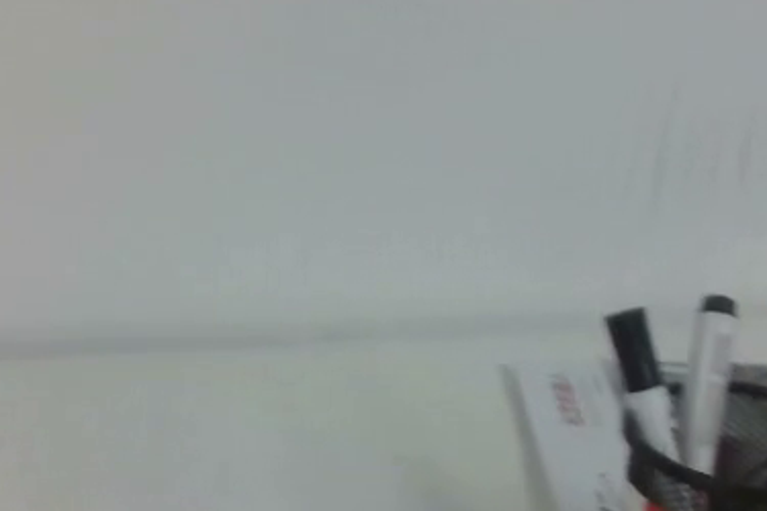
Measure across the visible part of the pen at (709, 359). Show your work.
True size ~ 6.7 cm
Endpoints: (692, 467), (720, 298)
Apparent size = sqrt((720 - 692)**2 + (467 - 298)**2) = 171 px
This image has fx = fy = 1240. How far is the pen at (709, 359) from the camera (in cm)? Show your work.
Depth = focal length * true size / apparent size = 1240 * 6.7 / 171 = 48.6 cm
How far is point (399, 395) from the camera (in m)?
0.772
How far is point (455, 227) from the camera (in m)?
0.756
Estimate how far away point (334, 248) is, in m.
0.758
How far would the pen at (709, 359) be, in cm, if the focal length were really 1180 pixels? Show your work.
Depth = focal length * true size / apparent size = 1180 * 6.7 / 171 = 46.2 cm
